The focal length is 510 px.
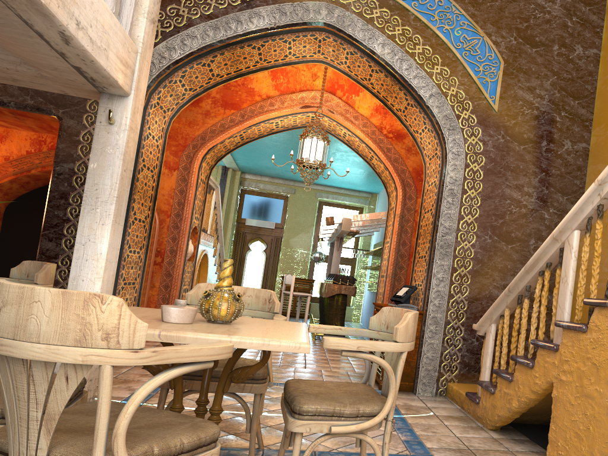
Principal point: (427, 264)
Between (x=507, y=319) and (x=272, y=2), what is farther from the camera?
(x=272, y=2)

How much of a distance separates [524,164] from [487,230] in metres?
1.04

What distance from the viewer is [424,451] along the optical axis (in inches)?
162

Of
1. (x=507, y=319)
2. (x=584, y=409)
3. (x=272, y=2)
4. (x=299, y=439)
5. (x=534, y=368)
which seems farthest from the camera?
(x=272, y=2)

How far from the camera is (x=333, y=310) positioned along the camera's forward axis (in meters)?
10.8

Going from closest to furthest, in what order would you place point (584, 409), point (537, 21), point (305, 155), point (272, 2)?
1. point (584, 409)
2. point (272, 2)
3. point (537, 21)
4. point (305, 155)

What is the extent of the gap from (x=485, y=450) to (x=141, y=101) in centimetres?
401

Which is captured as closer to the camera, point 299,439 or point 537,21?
point 299,439

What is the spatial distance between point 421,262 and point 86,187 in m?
4.14

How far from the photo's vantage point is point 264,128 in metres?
9.62

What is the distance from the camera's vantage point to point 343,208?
17.2 m

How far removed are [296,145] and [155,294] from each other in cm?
513

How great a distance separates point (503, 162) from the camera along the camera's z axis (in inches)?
266

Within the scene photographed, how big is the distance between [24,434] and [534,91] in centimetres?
660

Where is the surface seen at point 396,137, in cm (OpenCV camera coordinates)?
(-61, -242, 967)

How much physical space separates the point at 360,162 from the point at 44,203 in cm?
678

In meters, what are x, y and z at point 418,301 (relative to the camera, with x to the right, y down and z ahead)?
(-0.09, 0.50, 6.83)

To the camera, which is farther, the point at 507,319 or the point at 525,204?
the point at 525,204

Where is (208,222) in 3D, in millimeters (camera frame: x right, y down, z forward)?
(-4730, -896, 10975)

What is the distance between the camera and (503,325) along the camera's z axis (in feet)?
16.9

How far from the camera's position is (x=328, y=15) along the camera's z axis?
612cm

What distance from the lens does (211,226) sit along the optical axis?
37.4 ft

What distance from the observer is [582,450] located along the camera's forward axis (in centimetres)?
344
